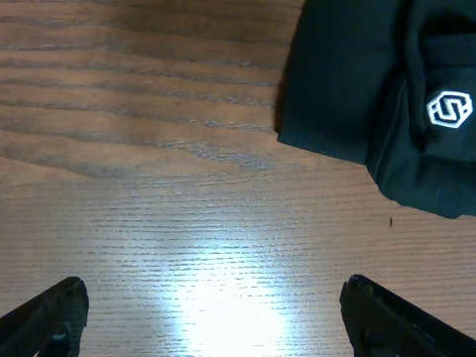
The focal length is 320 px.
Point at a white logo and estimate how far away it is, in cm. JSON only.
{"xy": [449, 107], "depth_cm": 14.9}
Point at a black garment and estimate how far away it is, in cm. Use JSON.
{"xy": [388, 54], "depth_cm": 17.3}
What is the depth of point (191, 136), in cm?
18.2
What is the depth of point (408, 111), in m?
0.161
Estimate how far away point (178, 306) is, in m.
0.202
